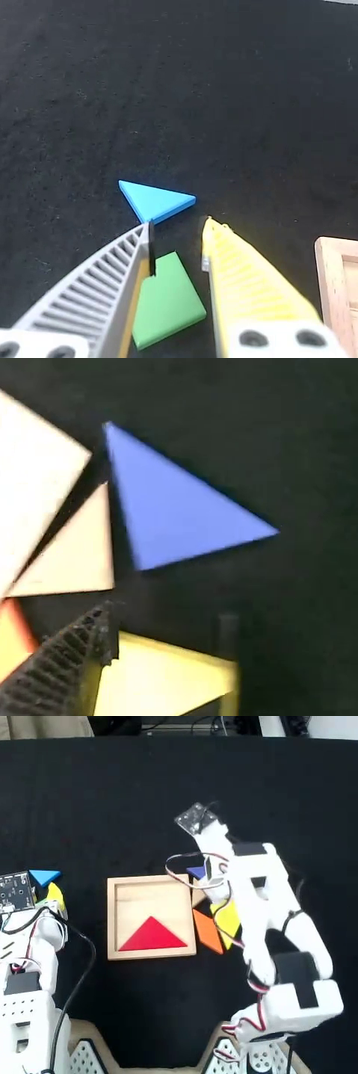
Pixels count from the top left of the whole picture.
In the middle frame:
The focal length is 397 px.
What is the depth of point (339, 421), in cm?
13.9
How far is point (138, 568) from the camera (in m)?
0.144
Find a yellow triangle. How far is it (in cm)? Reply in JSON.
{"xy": [154, 687], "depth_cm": 15.2}
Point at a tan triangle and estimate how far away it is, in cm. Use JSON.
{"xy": [76, 555], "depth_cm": 13.4}
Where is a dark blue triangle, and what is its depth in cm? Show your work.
Location: (172, 507)
Edge pixels: (134, 568), (193, 475)
Size in pixels = √((193 - 134)² + (568 - 475)²) = 110 px
Physical size ≈ 3.9 cm
Depth = focal length × physical size / size in pixels = 397 × 3.9 / 110 = 14.1 cm
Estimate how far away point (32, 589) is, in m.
0.135
